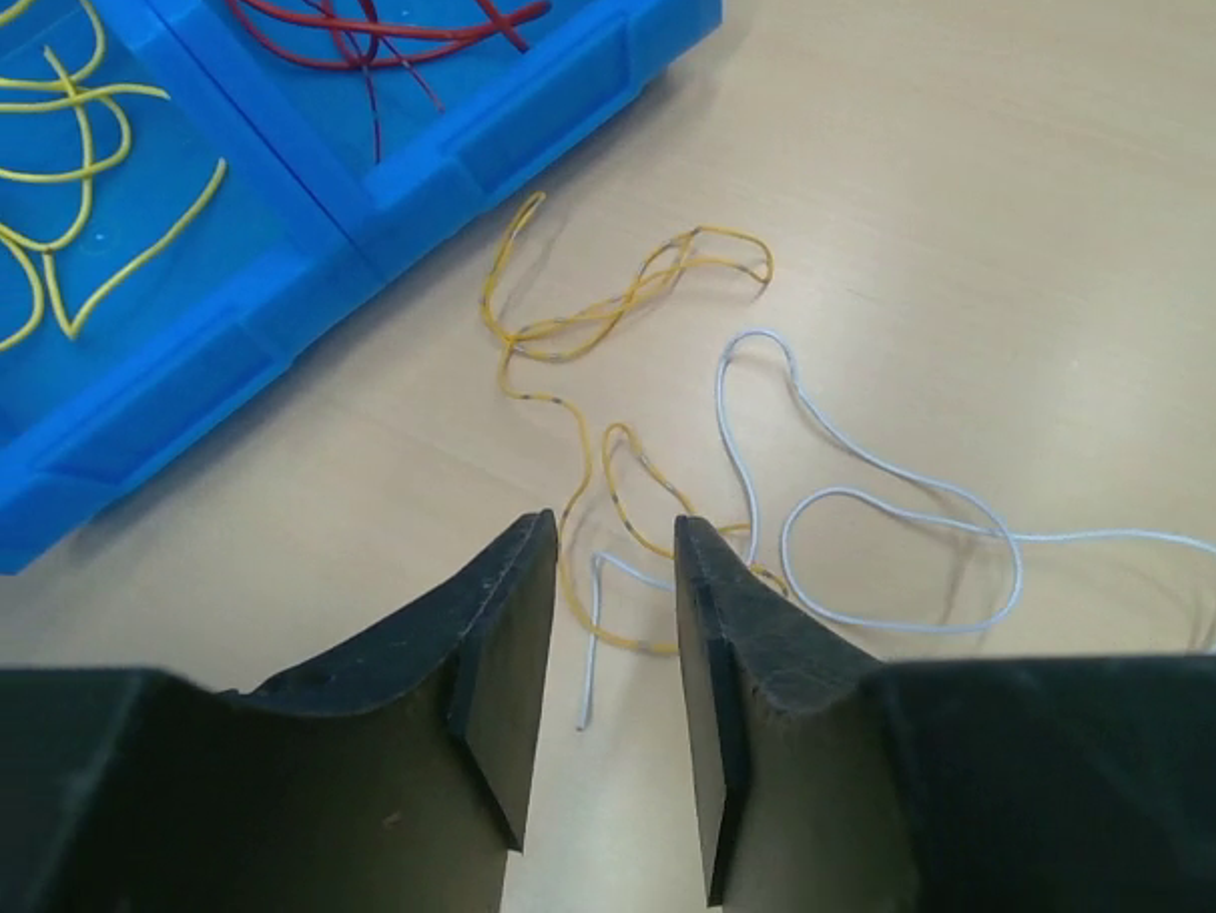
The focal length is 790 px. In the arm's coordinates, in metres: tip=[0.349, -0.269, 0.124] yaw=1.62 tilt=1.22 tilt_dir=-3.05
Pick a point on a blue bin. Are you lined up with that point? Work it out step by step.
Blue bin: pixel (631, 9)
Where the gripper would land, going straight down: (668, 601)
Offset right in the picture ≈ -0.003 m
Offset up in the picture ≈ 0.178 m
Picture right, in the arm's axes = (cos(yaw), sin(yaw)) = (cos(1.62), sin(1.62)) = (-0.049, 0.999)
Picture up, in the arm's axes = (-sin(yaw), cos(yaw)) = (-0.999, -0.049)
Move = offset right × picture right + offset up × picture up = -0.003 × (-0.049, 0.999) + 0.178 × (-0.999, -0.049) = (-0.178, -0.012) m
New position = tip + move = (0.349, -0.269) + (-0.178, -0.012) = (0.171, -0.281) m
Distance to move = √((-0.178)² + (-0.012)²) = 0.178 m
Lined up (within 0.02 m)? 0.178 ≥ 0.02, so no
